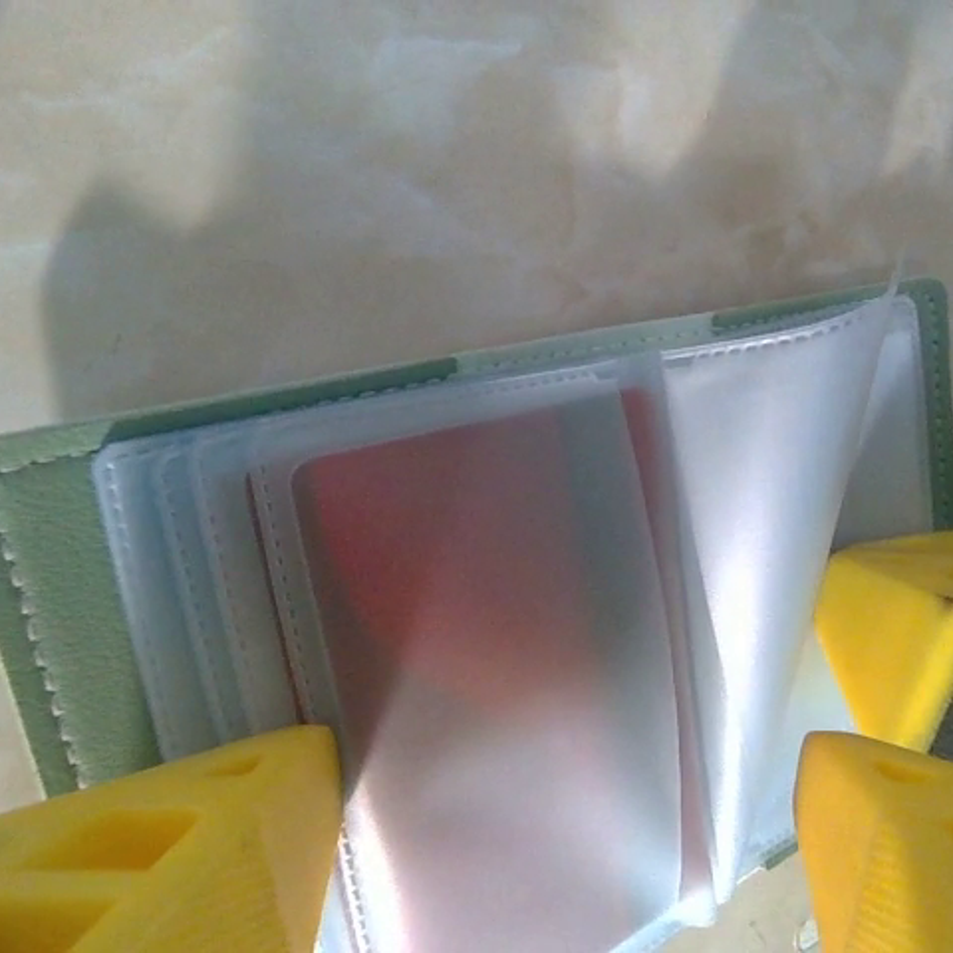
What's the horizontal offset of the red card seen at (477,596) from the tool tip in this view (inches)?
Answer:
Left: 0.5 inches.
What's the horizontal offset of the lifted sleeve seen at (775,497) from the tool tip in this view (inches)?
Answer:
Right: 1.3 inches.
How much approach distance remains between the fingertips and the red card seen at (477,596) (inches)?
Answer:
Roughly 0.5 inches.
